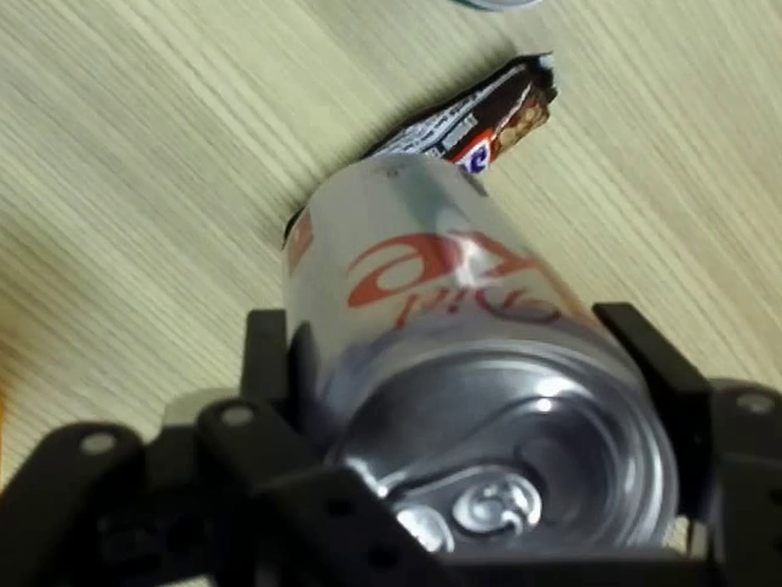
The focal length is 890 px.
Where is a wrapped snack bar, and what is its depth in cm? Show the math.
Pixel: (481, 122)
Edges: (455, 97), (493, 160)
Size in the image = sqrt((493 - 455)**2 + (160 - 97)**2) = 74 px
Physical size ~ 3.0 cm
Distance from the camera = focal length * physical size / size in the image = 890 * 3.0 / 74 = 36.1 cm
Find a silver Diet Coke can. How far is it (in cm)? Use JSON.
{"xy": [453, 285], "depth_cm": 14.1}
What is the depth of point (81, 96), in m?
0.350
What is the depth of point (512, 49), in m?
0.365
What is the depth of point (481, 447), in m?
0.129
